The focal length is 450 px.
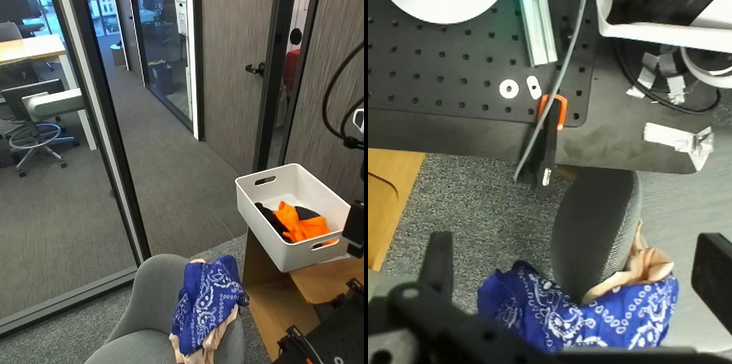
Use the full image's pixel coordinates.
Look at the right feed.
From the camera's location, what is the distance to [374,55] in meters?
0.463

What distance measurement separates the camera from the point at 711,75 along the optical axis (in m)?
0.436

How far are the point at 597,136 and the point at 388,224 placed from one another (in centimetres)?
30.5

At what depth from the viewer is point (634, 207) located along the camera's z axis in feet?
1.896

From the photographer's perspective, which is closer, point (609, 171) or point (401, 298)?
point (401, 298)

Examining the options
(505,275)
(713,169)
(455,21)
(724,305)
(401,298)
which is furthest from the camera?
(713,169)

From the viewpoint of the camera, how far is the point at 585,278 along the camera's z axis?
56.4cm

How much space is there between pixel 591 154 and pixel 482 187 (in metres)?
0.804

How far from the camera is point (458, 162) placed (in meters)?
1.277

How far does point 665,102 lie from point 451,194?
0.870 metres

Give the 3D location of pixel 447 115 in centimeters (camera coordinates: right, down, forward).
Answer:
(-11.3, -7.4, 48.9)

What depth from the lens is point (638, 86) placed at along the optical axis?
52.3cm

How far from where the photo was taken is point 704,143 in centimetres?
54.9

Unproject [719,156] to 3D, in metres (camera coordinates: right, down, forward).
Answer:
(0.308, -0.046, 0.885)

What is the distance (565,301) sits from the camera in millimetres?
533

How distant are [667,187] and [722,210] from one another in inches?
4.55

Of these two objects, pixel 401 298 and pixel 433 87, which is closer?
pixel 401 298

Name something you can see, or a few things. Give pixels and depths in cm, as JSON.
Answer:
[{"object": "bandana", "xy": [580, 319], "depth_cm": 51.2}, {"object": "black robot table", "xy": [463, 94], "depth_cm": 48.7}]
